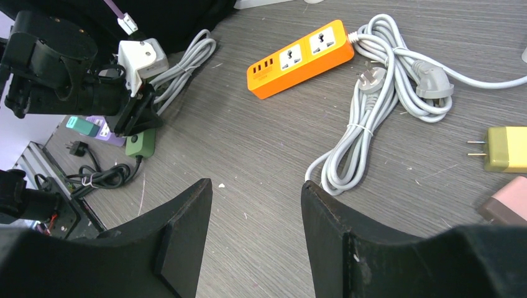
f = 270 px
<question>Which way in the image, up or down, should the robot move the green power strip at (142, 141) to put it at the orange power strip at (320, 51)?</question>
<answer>up</answer>
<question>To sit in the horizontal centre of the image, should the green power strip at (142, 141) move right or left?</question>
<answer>right</answer>
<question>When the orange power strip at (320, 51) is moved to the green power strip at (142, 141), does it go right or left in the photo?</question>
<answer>left</answer>
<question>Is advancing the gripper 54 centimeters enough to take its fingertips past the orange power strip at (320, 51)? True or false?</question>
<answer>True</answer>
